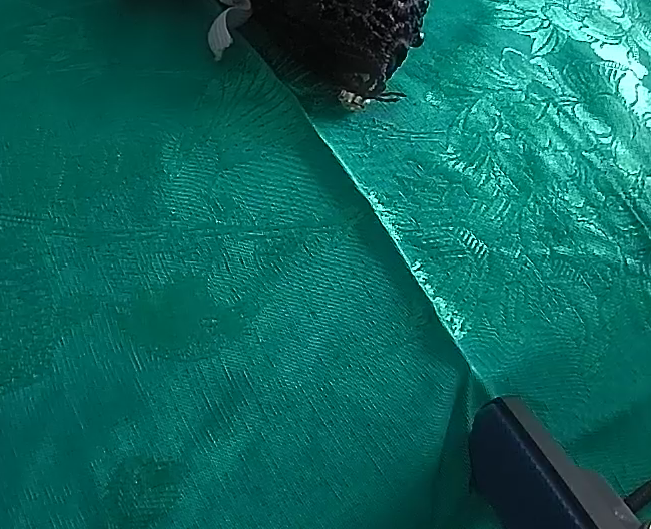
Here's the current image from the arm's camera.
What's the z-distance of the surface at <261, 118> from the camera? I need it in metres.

0.158 metres.

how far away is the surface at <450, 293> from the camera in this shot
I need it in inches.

5.4 inches.

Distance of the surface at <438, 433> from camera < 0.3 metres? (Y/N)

Y.

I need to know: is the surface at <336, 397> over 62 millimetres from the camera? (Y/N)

Y.

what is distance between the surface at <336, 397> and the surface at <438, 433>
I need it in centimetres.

2.2 centimetres.

